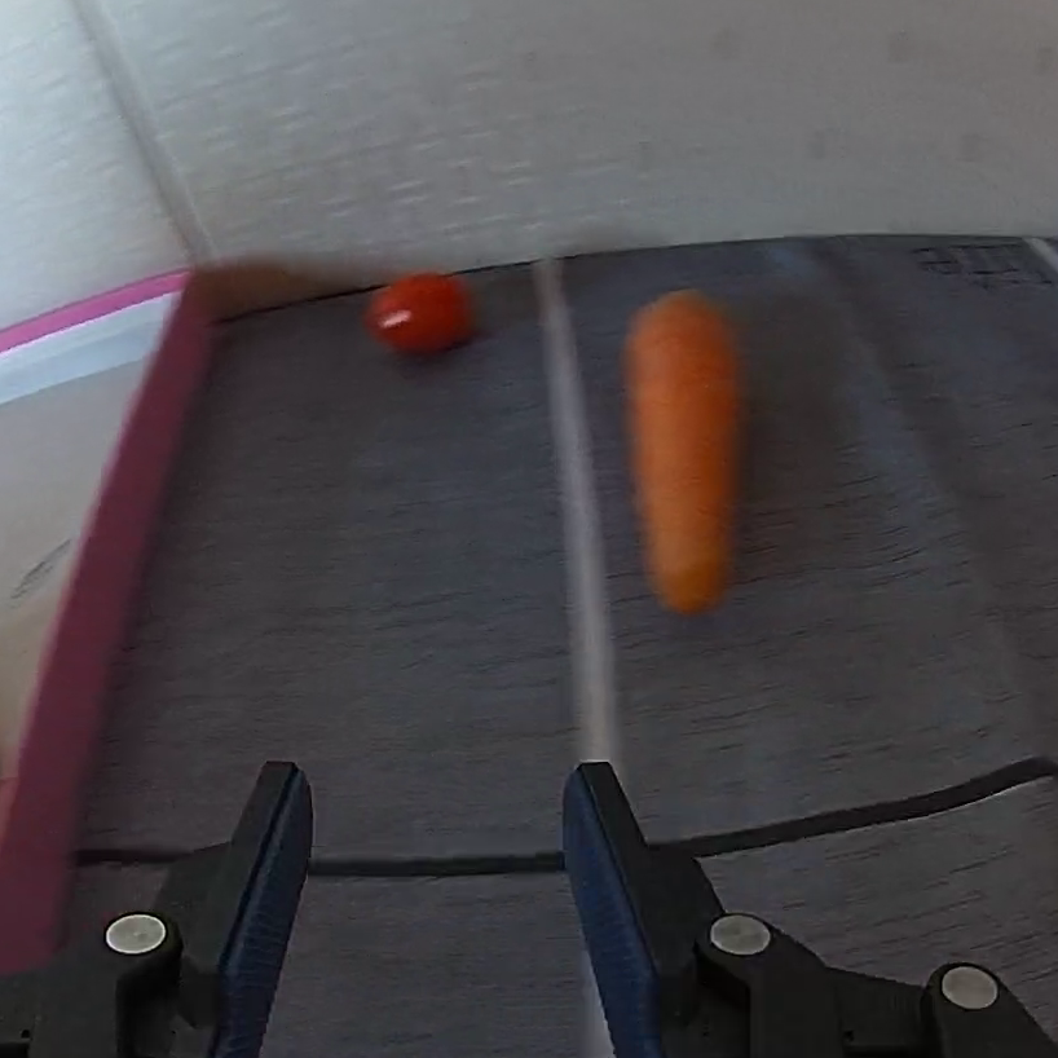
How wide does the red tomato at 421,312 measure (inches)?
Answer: Approx. 1.3 inches.
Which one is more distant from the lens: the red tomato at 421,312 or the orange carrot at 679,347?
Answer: The red tomato.
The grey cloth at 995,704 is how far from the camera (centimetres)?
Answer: Approx. 13.2 centimetres.
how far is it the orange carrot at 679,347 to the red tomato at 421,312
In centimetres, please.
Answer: Approx. 8.4 centimetres.
